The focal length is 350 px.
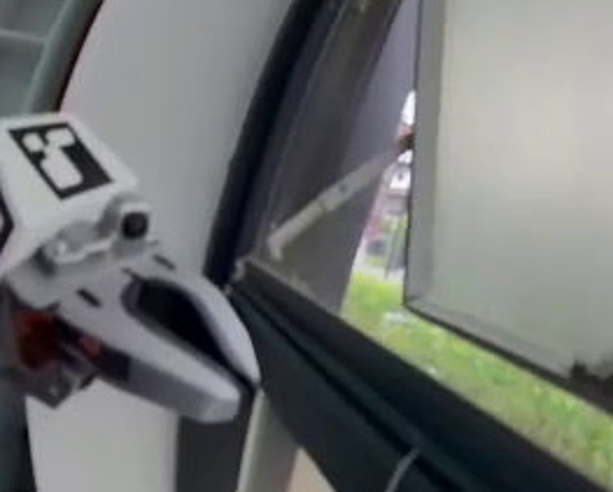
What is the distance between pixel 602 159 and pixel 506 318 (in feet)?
0.838

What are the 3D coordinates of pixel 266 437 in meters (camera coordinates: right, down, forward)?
(-0.090, 0.348, 0.605)

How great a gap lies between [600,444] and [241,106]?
126.5 cm

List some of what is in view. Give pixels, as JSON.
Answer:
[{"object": "cord", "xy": [395, 479]}]

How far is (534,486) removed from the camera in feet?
0.322

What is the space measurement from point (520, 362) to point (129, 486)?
697mm

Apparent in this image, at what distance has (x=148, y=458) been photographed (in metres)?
0.551

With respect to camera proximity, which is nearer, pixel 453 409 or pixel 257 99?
pixel 453 409

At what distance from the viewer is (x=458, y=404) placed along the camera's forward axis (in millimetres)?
148

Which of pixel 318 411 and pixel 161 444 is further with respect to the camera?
pixel 161 444

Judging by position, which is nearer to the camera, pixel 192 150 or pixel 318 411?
pixel 318 411

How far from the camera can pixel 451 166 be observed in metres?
0.567

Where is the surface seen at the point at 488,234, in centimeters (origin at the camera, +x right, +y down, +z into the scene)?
(26.9, -2.9, 49.3)

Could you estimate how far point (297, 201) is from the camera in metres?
0.549

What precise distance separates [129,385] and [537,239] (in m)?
0.469

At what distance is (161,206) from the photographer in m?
0.522

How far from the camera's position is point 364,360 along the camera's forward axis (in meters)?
0.221

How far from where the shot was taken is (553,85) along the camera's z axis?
38.3 cm
